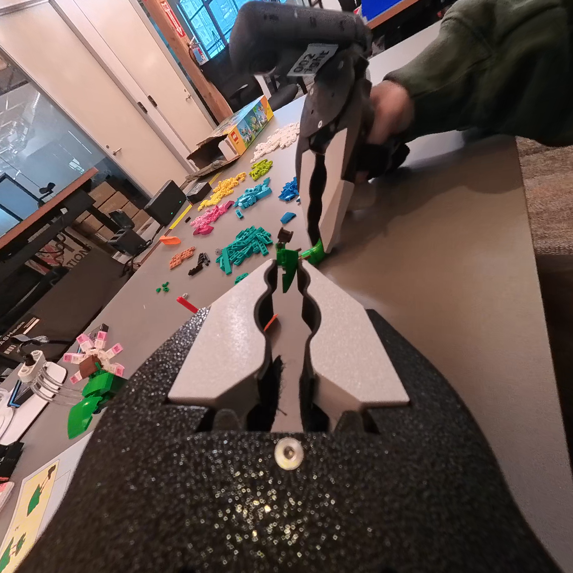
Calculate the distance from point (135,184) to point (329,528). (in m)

4.617

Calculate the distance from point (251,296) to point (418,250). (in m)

0.154

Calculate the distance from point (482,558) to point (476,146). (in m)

0.308

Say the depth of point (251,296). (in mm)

101

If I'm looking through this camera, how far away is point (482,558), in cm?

3.8

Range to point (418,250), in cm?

19.2

